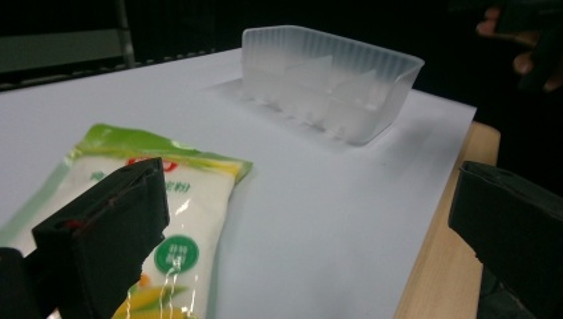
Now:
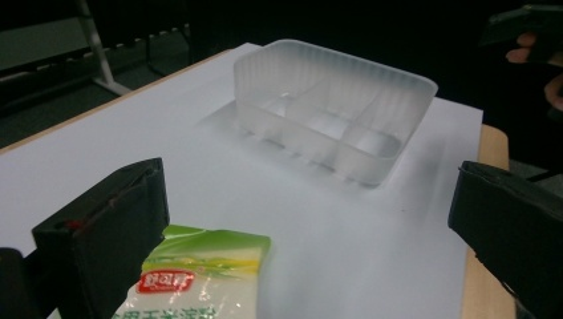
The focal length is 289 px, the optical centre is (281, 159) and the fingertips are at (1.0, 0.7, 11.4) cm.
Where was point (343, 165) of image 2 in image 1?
[331, 123]
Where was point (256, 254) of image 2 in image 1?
[237, 165]
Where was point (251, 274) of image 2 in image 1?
[228, 174]
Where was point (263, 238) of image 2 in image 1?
[246, 161]
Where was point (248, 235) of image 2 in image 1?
[233, 158]
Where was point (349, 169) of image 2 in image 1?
[337, 127]
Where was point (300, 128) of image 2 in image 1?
[295, 86]
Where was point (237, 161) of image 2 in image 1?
[235, 116]
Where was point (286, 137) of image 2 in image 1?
[283, 100]
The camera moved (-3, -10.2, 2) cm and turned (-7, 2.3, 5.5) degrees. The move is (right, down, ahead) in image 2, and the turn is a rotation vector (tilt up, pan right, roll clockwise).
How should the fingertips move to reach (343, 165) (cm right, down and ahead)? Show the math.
Same point in image 1: (331, 123)
Lens distortion: small
Corrected for the turn = (331, 123) rotated by (7, -2.3, -5.5) degrees = (315, 83)
Parallax in y = 83 - 165 = -82 px
Pixels from centre = 83 - 159 = -76 px
Depth = (focal length × move down - pixels from centre × move ahead) / parallax = (289 × (-10.2) - (-76) × 2) / (-82) = (-2947.8 - (-152)) / (-82) = -2795.8 / (-82) = 34.1 cm
Right of the camera = (x - centre x) × depth / focal length = (343 - 281) × 34.1 / 289 = 7.3 cm
Down from the camera = (y - centre y) × depth / focal length = (165 - 159) × 34.1 / 289 = 0.7 cm
From the fingertips = (right, down, depth) - fingertips = (7.3, 0.7, 34.1) - (1.0, 0.7, 11.4) = (6.3, 0.0, 22.7) cm
Is that point where the fingertips would close? no
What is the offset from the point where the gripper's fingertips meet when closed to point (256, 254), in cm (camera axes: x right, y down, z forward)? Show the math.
Same point in image 1: (237, 165)
Lens distortion: small
Corrected for the turn = (237, 165) rotated by (7, -2.3, -5.5) degrees = (224, 134)
Parallax in y = 134 - 254 = -120 px
Pixels from centre = 134 - 159 = -25 px
Depth = (focal length × move down - pixels from centre × move ahead) / parallax = (289 × (-10.2) - (-25) × 2) / (-120) = (-2947.8 - (-50)) / (-120) = -2897.8 / (-120) = 24.1 cm
Right of the camera = (x - centre x) × depth / focal length = (256 - 281) × 24.1 / 289 = -2.1 cm
Down from the camera = (y - centre y) × depth / focal length = (254 - 159) × 24.1 / 289 = 7.9 cm
From the fingertips = (right, down, depth) - fingertips = (-2.1, 7.9, 24.1) - (1.0, 0.7, 11.4) = (-3.1, 7.2, 12.7) cm
Is that point where the fingertips would close? no
